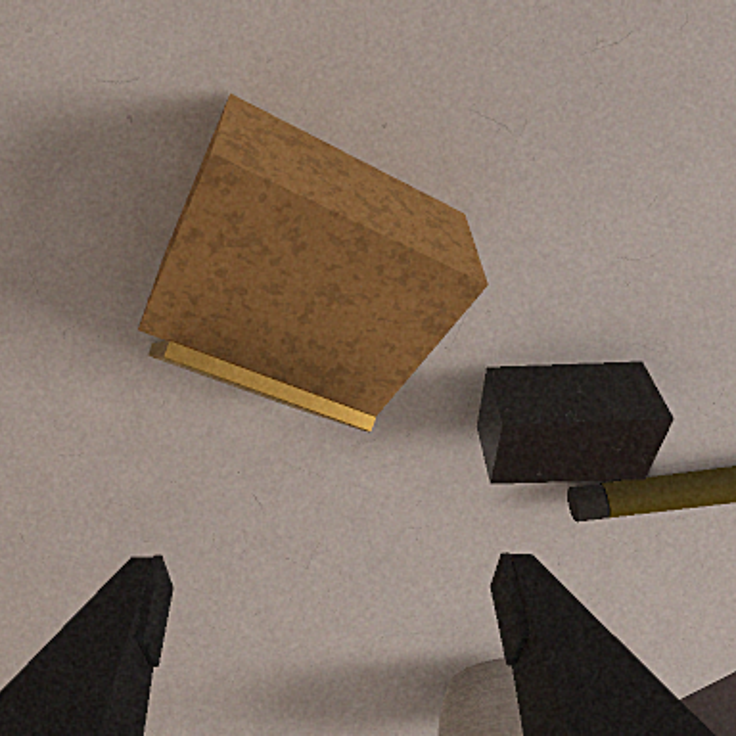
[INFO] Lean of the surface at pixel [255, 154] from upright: 0 degrees
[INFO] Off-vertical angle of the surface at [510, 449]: 90 degrees
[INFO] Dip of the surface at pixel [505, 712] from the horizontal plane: 81 degrees
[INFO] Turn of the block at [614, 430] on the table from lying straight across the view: 0 degrees
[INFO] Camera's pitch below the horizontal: 47 degrees
